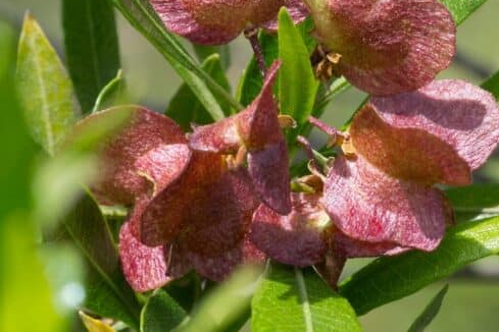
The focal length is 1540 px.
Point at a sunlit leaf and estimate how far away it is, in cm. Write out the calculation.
Pixel: (44, 88)
Endpoints: (28, 14), (54, 152)
Span in pixels = √((54 − 28)² + (152 − 14)²) = 140 px
Real span ≈ 1.5 cm
Distance from the camera = focal length × real span ÷ span in pixels = 1540 × 1.5 ÷ 140 = 16.5 cm
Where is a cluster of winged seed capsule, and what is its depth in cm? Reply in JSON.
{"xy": [249, 147], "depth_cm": 13.3}
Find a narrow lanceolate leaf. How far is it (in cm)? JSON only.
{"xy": [442, 259], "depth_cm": 14.1}
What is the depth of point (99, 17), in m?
0.180
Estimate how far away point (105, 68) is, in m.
0.181
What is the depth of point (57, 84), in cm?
16.9
